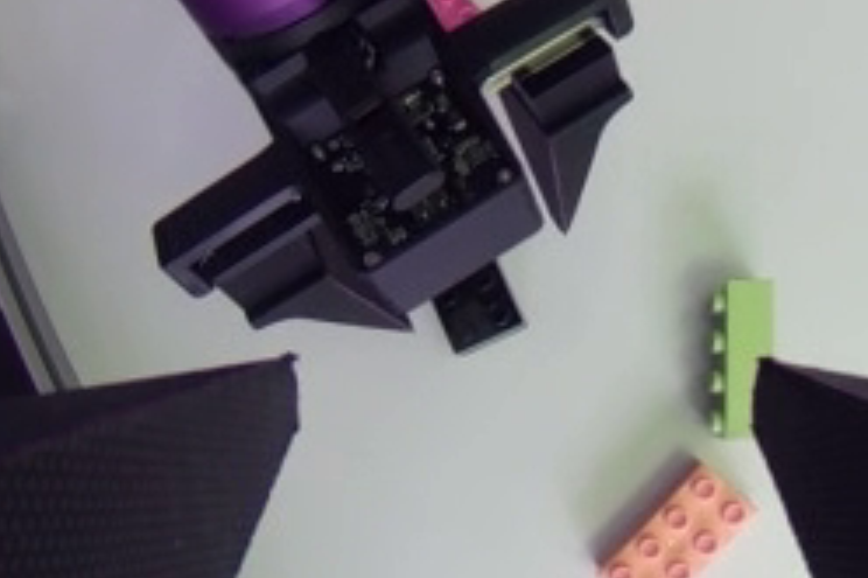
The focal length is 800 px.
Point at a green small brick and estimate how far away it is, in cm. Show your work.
Position in the image: (750, 296)
Endpoints: (738, 436), (745, 282)
Span in the image = sqrt((745 - 738)^2 + (436 - 282)^2) = 154 px
Real span ≈ 6.0 cm
Depth = focal length * real span / span in the image = 800 * 6.0 / 154 = 31.2 cm
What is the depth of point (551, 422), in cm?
32.5
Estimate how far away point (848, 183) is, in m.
0.339
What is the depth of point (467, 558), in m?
0.312
